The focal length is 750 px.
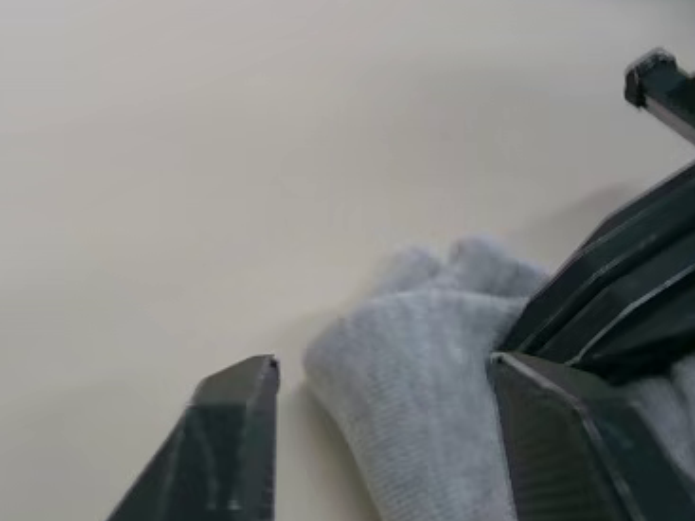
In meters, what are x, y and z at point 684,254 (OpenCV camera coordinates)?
(0.063, -0.001, 0.143)

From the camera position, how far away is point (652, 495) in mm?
64

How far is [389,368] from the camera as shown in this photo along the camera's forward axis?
5.53 inches

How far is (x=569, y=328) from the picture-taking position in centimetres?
14.3

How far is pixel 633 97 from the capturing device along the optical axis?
0.197 m

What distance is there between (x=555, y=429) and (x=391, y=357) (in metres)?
0.065

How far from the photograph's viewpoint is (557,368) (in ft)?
0.295

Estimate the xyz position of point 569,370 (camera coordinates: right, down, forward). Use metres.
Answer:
(0.026, 0.013, 0.088)

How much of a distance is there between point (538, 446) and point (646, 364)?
0.066m

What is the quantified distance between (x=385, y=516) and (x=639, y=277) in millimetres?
65

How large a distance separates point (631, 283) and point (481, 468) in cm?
4.5

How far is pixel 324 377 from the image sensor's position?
0.148 m

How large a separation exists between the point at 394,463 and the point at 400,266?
5.8 centimetres

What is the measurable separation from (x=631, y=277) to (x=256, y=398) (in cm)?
9.1

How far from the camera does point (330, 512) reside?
0.461 feet

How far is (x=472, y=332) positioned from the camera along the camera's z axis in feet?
0.482

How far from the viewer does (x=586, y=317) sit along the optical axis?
142 millimetres

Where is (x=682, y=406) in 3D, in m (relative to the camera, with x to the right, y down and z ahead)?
(0.060, 0.026, 0.135)

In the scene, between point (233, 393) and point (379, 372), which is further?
point (379, 372)
